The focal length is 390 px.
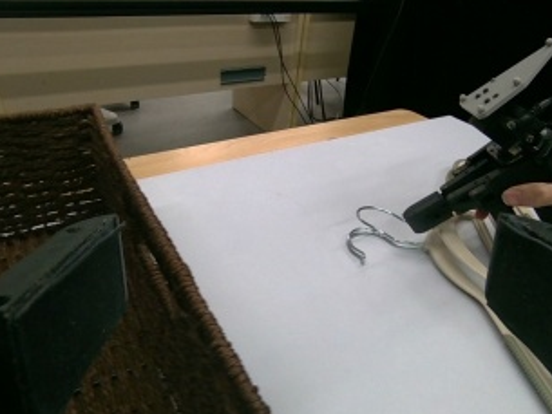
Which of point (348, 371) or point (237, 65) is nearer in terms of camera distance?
point (348, 371)

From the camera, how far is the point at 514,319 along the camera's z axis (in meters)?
0.09

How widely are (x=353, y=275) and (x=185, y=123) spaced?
73.00 inches

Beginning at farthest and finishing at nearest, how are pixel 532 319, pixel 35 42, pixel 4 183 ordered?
pixel 35 42, pixel 4 183, pixel 532 319

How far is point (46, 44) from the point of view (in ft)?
3.99

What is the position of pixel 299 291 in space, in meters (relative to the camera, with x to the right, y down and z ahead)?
(0.020, 0.073, 0.339)

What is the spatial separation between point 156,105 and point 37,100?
3.267 feet

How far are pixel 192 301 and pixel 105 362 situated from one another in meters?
0.14

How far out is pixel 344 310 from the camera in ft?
1.07

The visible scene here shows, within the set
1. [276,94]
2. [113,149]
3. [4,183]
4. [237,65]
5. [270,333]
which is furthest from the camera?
[276,94]

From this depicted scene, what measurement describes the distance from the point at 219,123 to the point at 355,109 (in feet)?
2.53

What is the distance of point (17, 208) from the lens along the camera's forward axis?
1.123 ft

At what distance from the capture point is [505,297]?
3.54 inches

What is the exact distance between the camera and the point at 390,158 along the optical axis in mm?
570

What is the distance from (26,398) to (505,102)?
0.36 meters

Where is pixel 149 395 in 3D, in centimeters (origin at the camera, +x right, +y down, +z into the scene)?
(-8.0, 12.0, 24.6)

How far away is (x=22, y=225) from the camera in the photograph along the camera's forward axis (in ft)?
1.15

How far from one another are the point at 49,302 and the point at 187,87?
1.58 metres

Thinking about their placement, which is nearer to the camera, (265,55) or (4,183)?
(4,183)

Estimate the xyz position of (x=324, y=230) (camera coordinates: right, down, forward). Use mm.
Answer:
(51, 25, 416)

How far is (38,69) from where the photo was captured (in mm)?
1238

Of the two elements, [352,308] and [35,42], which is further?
[35,42]

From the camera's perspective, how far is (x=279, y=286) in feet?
1.12
